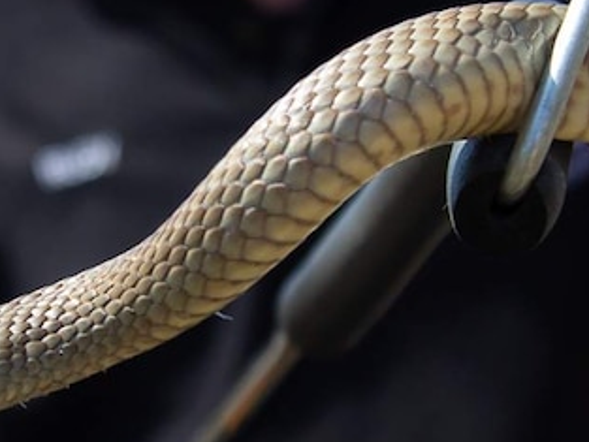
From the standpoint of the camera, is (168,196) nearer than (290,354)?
No

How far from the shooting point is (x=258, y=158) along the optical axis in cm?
87

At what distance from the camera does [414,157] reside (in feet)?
3.13

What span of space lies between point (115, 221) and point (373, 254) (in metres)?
0.94

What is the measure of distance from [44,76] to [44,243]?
0.24 metres

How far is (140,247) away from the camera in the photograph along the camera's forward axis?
0.96 m

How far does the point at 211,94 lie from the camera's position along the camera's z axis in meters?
2.03

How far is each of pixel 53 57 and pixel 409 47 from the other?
1.34 m

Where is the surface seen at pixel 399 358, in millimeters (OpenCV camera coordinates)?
(124, 161, 1980)

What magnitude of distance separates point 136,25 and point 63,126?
6.6 inches

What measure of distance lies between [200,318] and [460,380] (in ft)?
3.55

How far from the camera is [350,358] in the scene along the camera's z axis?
1977 mm

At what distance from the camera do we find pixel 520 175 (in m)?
0.82

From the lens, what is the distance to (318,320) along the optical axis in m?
1.16

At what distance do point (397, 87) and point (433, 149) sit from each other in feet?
0.36

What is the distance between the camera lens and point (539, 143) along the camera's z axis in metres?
0.81

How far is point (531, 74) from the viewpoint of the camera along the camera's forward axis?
82 cm

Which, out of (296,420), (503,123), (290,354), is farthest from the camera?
(296,420)

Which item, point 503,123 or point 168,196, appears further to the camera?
point 168,196

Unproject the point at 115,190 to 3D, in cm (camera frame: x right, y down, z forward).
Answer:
(-21, -4, 200)

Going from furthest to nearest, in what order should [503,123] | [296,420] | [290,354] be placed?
1. [296,420]
2. [290,354]
3. [503,123]

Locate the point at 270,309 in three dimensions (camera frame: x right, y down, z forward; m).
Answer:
(-0.03, 0.11, 2.02)

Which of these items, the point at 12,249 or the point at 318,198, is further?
the point at 12,249
